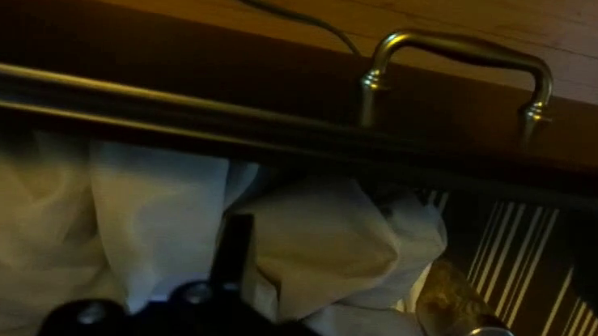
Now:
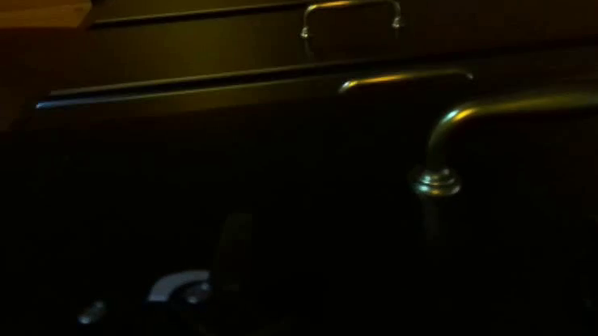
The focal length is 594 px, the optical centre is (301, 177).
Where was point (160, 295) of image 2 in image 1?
on the gripper
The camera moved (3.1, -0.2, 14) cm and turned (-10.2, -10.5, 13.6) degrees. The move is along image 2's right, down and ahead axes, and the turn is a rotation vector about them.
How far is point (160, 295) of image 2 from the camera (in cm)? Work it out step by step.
Same point in image 1: it moves with the camera, so can't triangulate
Depth by eye ~ 11.6 cm
